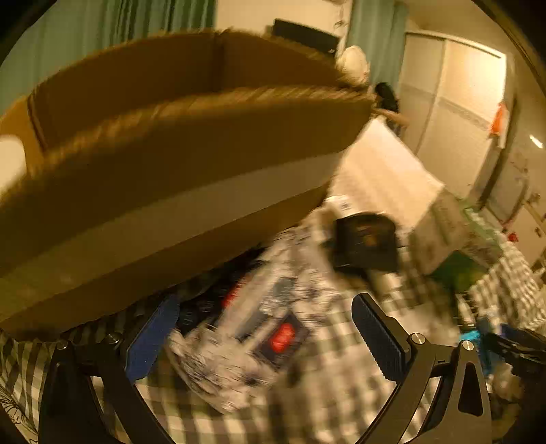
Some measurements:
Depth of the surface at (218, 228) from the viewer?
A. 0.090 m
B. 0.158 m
A. 0.090 m
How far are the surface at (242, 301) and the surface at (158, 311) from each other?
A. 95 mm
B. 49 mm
B. 49 mm
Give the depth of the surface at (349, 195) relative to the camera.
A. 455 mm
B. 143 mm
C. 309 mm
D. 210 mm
D. 210 mm
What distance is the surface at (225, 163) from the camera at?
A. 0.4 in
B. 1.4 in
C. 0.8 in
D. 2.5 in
D. 2.5 in
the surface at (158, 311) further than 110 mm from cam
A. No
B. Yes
A. No
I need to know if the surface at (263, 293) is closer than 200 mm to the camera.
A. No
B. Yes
B. Yes
